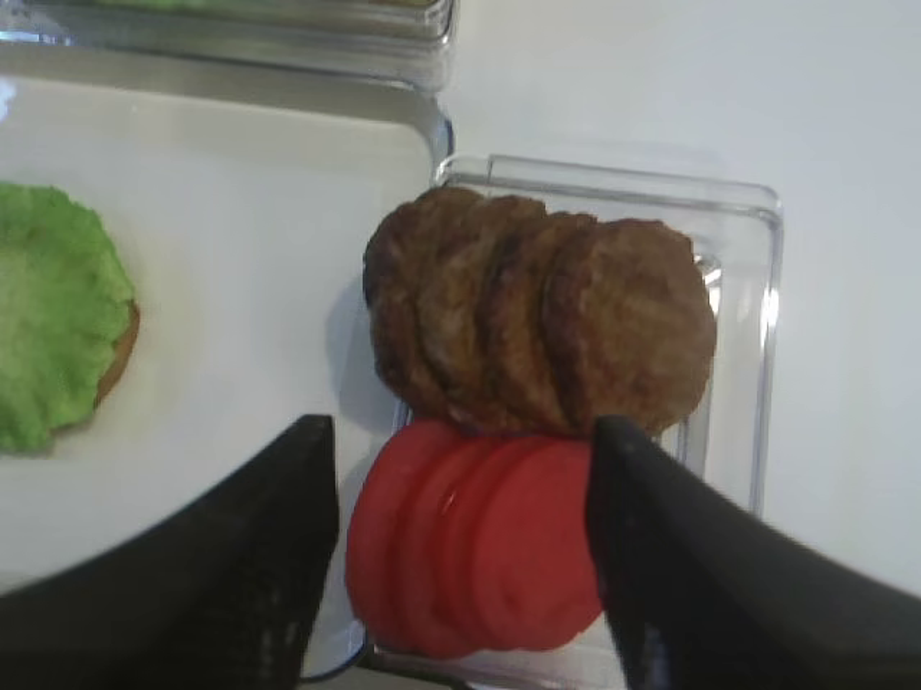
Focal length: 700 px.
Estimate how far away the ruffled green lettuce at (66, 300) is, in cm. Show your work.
Actual size ~ 9.7 cm
Edges: (66, 196), (66, 424)
Size in pixels = 424 - 196 = 228 px
Distance = focal length * actual size / size in pixels = 700 * 9.7 / 228 = 29.8 cm
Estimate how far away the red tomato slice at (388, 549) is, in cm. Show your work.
Actual size ~ 7.2 cm
Edges: (368, 629), (422, 422)
Size in pixels = sqrt((422 - 368)**2 + (629 - 422)**2) = 214 px
Distance = focal length * actual size / size in pixels = 700 * 7.2 / 214 = 23.6 cm
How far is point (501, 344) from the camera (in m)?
0.240
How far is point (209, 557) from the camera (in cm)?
7.3
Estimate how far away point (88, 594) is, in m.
0.064
